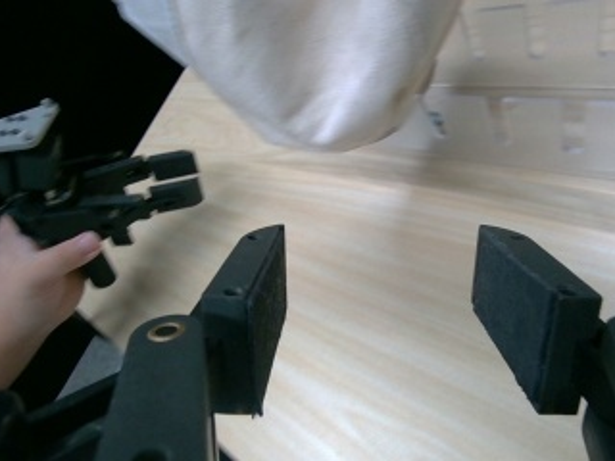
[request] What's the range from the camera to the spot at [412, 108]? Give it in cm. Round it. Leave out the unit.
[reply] 17
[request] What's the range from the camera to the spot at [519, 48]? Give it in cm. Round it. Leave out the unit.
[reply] 25
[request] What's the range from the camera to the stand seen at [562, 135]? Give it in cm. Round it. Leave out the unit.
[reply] 20
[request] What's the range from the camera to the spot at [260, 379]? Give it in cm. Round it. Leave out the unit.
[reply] 8
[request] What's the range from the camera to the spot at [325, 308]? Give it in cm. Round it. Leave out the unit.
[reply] 30
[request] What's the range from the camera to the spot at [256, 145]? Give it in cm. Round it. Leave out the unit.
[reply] 43
